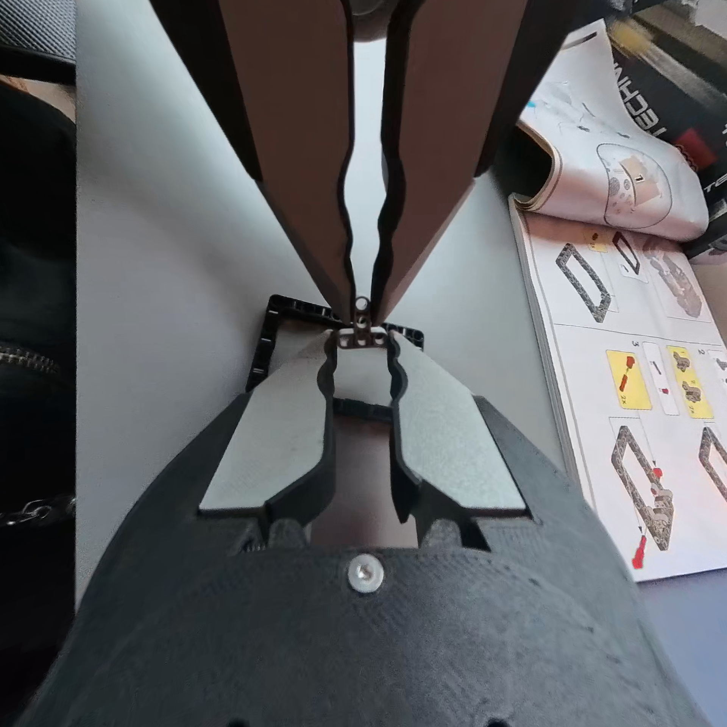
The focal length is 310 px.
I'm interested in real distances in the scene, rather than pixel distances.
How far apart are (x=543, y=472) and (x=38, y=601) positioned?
0.667 feet

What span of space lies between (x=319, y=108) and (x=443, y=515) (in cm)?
9.8

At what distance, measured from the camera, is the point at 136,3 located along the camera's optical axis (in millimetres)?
208

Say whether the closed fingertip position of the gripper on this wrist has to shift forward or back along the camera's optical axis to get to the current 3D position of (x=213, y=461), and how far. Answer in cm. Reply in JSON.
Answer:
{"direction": "back", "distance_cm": 8.0}

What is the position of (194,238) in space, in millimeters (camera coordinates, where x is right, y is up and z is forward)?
(-92, 68, 166)

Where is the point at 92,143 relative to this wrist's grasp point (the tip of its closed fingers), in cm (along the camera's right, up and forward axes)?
(-14.8, 10.6, 1.4)

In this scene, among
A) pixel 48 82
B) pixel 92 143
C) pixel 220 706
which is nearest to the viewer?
pixel 220 706

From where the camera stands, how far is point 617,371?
8.48 inches

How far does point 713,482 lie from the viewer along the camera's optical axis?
20.7cm

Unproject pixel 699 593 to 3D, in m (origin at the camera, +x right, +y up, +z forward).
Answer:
(0.199, -0.136, 0.181)

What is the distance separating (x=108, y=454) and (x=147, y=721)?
119 mm

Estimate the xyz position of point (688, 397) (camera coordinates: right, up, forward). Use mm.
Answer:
(243, -26, 228)

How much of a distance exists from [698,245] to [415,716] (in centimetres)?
41.7

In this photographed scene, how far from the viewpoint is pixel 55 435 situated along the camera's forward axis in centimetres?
12.8

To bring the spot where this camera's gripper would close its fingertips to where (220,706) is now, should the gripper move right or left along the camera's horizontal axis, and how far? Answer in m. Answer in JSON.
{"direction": "left", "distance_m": 0.017}

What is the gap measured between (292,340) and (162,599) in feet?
0.41

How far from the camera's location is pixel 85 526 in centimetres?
11.6

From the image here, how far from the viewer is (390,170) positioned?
9.4 cm

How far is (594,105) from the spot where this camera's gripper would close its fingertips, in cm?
37.8

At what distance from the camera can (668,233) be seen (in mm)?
268

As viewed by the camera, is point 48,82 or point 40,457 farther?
point 48,82

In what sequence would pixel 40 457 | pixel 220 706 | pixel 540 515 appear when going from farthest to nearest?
1. pixel 40 457
2. pixel 540 515
3. pixel 220 706

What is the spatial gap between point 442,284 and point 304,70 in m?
0.15

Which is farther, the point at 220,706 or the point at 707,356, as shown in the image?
the point at 707,356

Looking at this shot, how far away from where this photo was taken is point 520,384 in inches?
7.68

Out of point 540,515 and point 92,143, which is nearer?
point 540,515

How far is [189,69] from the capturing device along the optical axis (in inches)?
2.56
